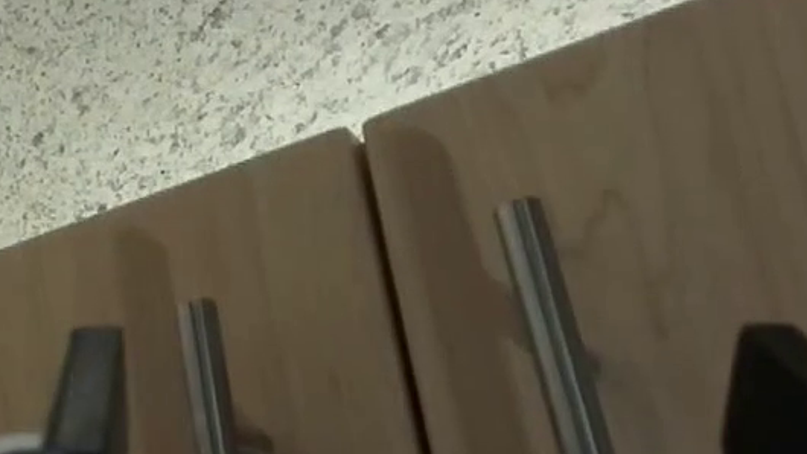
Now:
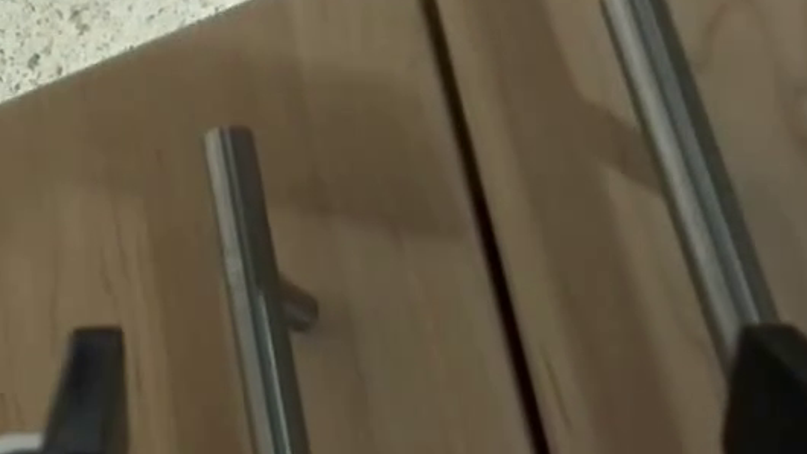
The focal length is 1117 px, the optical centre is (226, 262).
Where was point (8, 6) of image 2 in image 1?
[14, 86]
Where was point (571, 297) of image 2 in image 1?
[477, 447]
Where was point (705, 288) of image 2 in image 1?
out of view
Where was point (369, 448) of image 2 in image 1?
out of view
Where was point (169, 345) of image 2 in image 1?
out of view
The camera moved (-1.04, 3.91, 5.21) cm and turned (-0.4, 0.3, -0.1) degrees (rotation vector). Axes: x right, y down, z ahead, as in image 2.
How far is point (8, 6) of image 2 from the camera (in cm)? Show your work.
Match in image 1: (14, 86)
Lens distortion: small
Corrected for the turn = (14, 86) rotated by (0.4, -0.3, 0.1) degrees = (8, 77)
Disparity in y = 77 - 6 = 71 px
Pixels from centre = 77 - 262 = -185 px
Depth = (focal length * move down - pixels from centre * move ahead) / disparity = (1117 * 3.91 - (-185) * 5.21) / 71 = (4367.47 - (-963.85)) / 71 = 5331.32 / 71 = 75.1 cm
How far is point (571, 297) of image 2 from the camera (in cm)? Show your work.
Match in image 1: (477, 447)
Lens distortion: small
Corrected for the turn = (477, 447) rotated by (0.4, -0.3, 0.1) degrees = (470, 439)
Disparity in y = 439 - 297 = 142 px
Pixels from centre = 439 - 262 = 177 px
Depth = (focal length * move down - pixels from centre * move ahead) / disparity = (1117 * 3.91 - 177 * 5.21) / 142 = (4367.47 - 922.17) / 142 = 3445.3 / 142 = 24.3 cm
